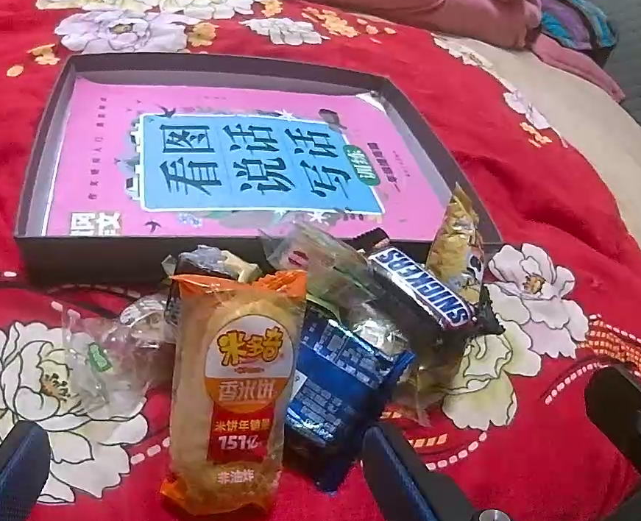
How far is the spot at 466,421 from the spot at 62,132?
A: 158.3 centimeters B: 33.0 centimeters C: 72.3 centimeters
B
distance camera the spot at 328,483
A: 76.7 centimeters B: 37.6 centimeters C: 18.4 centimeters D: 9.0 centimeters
C
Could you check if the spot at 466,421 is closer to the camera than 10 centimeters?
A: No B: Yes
A
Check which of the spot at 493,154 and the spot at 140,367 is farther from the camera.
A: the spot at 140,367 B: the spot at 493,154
B
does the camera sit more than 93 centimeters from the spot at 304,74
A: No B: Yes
A
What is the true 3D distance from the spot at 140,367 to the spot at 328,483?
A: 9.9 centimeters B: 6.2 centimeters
A
